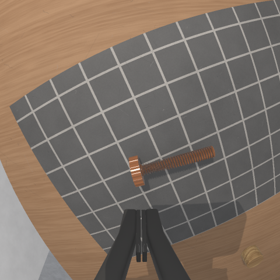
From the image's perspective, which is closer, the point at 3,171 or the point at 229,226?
the point at 229,226

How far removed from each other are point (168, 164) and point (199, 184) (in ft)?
0.160

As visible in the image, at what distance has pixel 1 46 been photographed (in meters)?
0.124

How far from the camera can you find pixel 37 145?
15.3cm

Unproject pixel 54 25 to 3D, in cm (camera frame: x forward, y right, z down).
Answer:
(12.4, -6.7, -8.9)

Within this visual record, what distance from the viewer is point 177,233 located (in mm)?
190

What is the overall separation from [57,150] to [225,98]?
0.483 feet

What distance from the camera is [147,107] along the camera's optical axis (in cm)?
14.7

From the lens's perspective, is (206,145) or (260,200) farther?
(260,200)

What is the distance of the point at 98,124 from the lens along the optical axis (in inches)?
5.90

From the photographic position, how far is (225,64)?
0.454 feet

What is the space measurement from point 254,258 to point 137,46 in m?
0.276

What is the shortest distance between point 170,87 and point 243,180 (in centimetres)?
11.8

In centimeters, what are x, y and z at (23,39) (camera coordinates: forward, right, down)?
(12.5, -9.7, -8.2)

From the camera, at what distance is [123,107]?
0.481 ft

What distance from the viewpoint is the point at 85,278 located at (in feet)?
0.704

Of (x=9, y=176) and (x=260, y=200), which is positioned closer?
(x=9, y=176)
